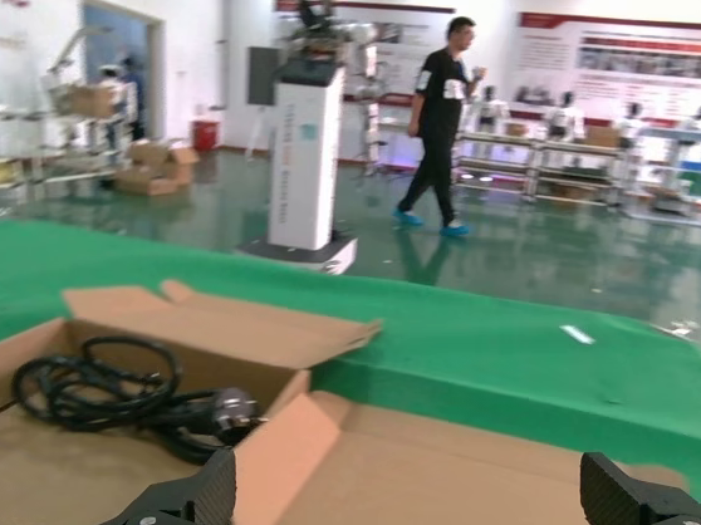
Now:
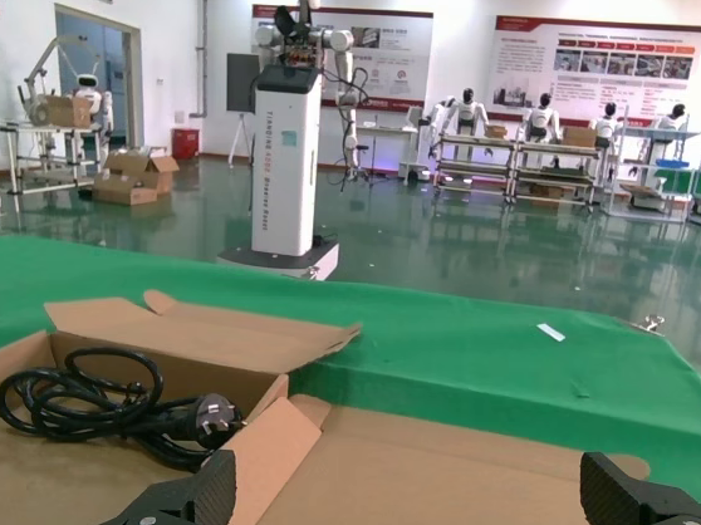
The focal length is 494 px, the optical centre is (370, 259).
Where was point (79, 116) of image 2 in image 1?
[102, 106]
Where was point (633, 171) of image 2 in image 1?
[657, 173]
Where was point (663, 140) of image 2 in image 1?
[688, 141]
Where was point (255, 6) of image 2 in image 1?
[277, 0]
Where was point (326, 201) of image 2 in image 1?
[343, 196]
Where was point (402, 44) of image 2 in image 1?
[423, 40]
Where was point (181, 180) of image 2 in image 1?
[200, 172]
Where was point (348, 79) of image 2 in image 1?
[368, 74]
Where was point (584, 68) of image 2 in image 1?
[609, 67]
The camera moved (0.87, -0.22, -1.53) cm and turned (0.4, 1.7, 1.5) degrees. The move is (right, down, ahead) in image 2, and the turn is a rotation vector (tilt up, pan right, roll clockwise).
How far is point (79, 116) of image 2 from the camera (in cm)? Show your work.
Match in image 1: (102, 106)
Lens distortion: small
Without the rotation = (102, 106) rotated by (-0.4, -1.7, -1.5) degrees = (79, 115)
Parallax in y = 115 - 116 = -1 px, too small to triangulate
Depth ~ 465.4 cm
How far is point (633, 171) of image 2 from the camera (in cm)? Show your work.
Match in image 1: (657, 173)
Lens distortion: small
Without the rotation = (657, 173) rotated by (-0.4, -1.7, -1.5) degrees = (635, 171)
Parallax in x = 635 - 633 = 2 px, too small to triangulate
Depth ~ 577.0 cm
